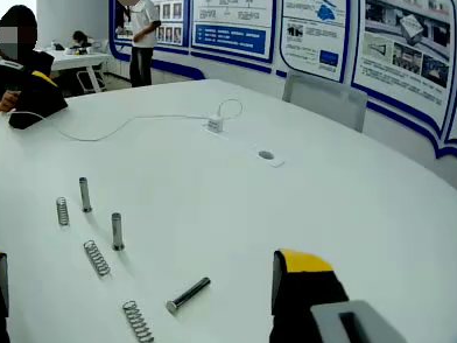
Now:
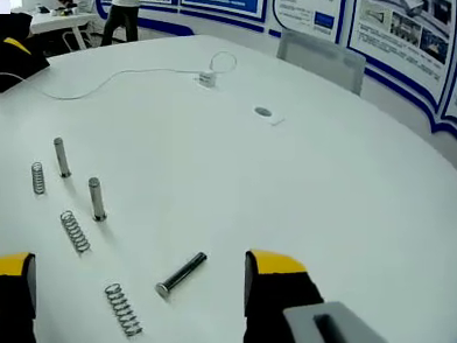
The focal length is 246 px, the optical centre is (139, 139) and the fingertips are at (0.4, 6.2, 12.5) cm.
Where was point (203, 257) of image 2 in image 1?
[207, 281]
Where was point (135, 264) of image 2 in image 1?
[149, 285]
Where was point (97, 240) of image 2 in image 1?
[116, 266]
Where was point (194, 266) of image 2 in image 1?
[199, 288]
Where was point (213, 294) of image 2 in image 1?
[216, 311]
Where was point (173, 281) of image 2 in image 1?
[181, 300]
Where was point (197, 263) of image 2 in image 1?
[202, 286]
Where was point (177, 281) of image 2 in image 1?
[185, 300]
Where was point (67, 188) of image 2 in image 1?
[88, 221]
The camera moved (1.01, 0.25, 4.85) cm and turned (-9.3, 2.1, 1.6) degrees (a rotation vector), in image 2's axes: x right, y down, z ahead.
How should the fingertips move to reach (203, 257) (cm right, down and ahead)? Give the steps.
Match in image 1: (207, 281)
Lens distortion: too large to triangulate
Depth ≈ 21.7 cm
Right of the camera ≈ 6.3 cm
Down from the camera ≈ 11.7 cm
From the fingertips = (right, down, depth) - fingertips = (6.3, 11.7, 21.7) - (0.4, 6.2, 12.5) = (5.9, 5.5, 9.2) cm
Between the fingers? no
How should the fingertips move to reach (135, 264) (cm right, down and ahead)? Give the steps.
Match in image 1: (149, 285)
Lens distortion: too large to triangulate
Depth ≈ 22.2 cm
Right of the camera ≈ -0.4 cm
Down from the camera ≈ 12.4 cm
From the fingertips = (right, down, depth) - fingertips = (-0.4, 12.4, 22.2) - (0.4, 6.2, 12.5) = (-0.8, 6.2, 9.7) cm
Between the fingers? no
